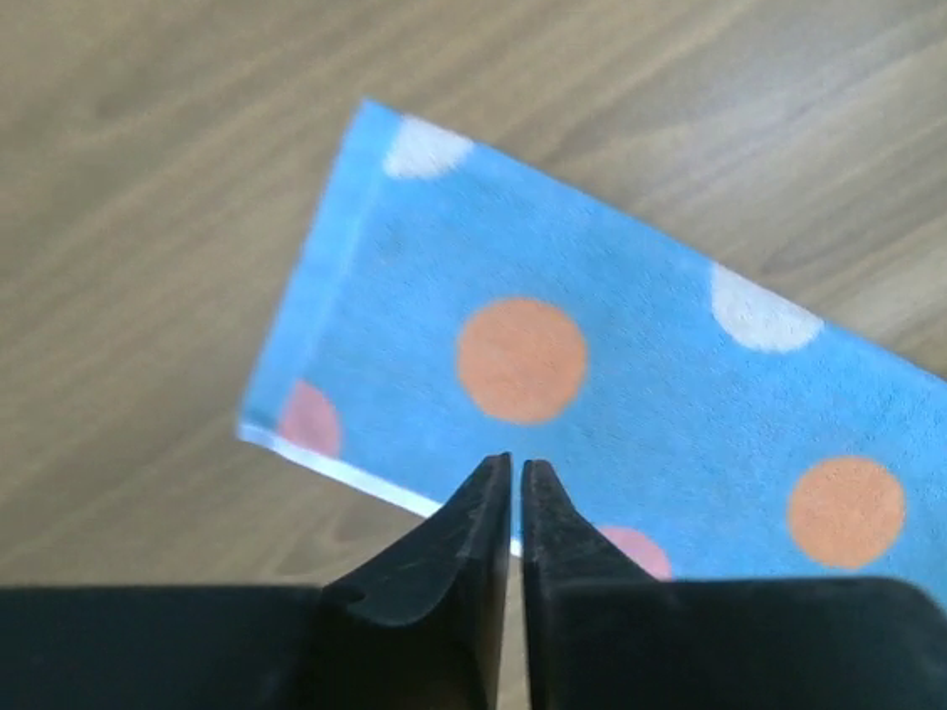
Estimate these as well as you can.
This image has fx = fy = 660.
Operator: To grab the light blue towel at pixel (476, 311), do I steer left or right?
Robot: Looks like left.
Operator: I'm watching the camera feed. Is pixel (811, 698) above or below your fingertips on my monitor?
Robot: In the camera image, pixel (811, 698) is below the fingertips.
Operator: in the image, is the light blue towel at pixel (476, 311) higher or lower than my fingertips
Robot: In the image, the light blue towel at pixel (476, 311) appears higher than the fingertips.
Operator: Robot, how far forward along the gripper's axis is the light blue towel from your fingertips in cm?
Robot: That'd be 8.7 cm.
